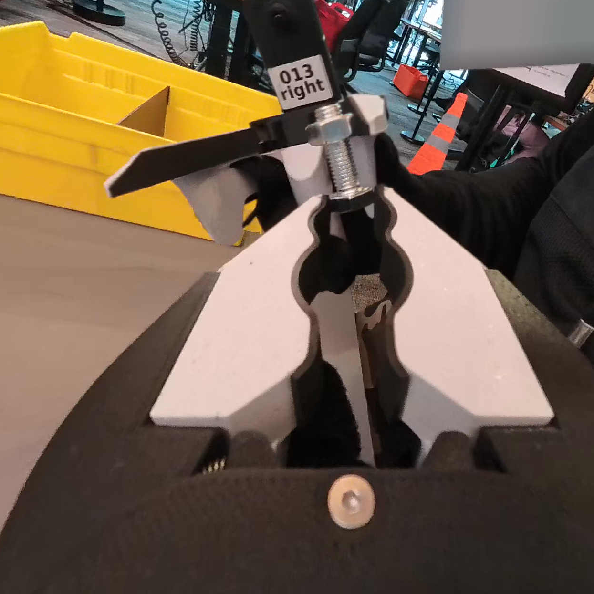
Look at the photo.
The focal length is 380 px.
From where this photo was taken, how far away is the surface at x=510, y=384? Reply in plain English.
In this image, the depth of the surface at x=510, y=384 is roughly 7 centimeters.

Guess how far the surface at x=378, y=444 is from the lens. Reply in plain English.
From the lens, the surface at x=378, y=444 is about 29 centimeters away.

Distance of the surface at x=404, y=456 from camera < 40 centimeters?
yes

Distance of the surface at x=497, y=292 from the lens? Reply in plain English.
The camera sees the surface at x=497, y=292 at a depth of 8 centimeters.

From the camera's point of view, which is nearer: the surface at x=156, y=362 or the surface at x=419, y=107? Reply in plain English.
Of the surface at x=156, y=362 and the surface at x=419, y=107, the lower depth value goes to the surface at x=156, y=362.

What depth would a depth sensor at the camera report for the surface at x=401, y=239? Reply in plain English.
The distance between the lens and the surface at x=401, y=239 is 10 centimeters.

